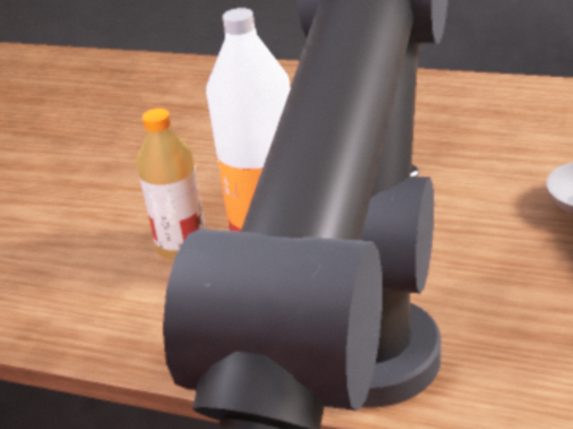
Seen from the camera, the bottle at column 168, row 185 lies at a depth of 1.171 m.
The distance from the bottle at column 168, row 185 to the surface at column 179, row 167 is 0.025 m.
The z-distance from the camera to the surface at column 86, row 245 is 1.278 m.
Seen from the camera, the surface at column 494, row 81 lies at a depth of 1.523 m.
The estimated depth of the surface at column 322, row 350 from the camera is 0.597 m.
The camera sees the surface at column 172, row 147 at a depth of 1.163 m.
